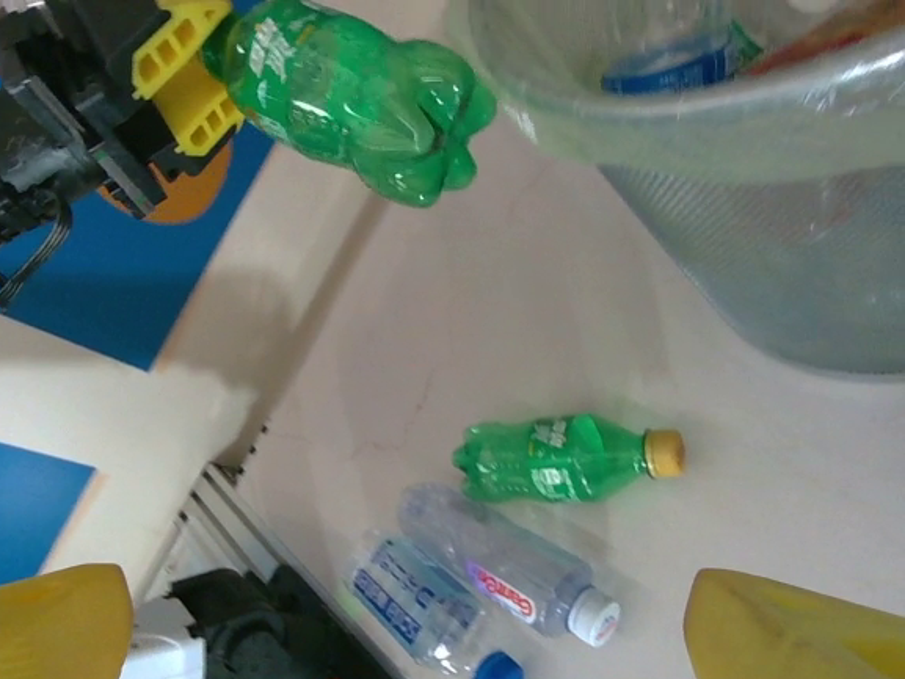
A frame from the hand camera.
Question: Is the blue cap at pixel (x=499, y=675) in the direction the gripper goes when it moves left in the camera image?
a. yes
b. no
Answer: b

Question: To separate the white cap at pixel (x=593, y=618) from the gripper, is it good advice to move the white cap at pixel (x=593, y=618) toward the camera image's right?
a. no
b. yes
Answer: b

